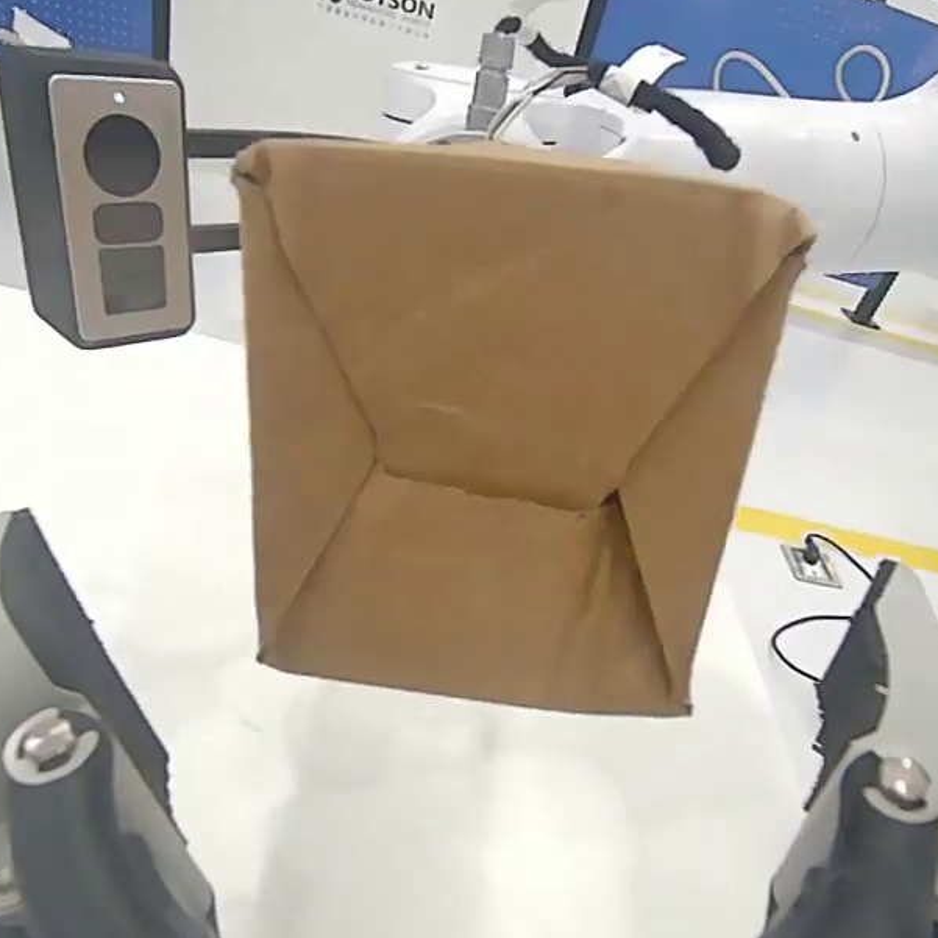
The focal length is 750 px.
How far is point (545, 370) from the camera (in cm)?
10.6
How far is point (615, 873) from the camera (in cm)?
34.3
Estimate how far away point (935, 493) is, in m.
2.13
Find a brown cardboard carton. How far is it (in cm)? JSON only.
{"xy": [508, 362], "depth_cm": 10.6}
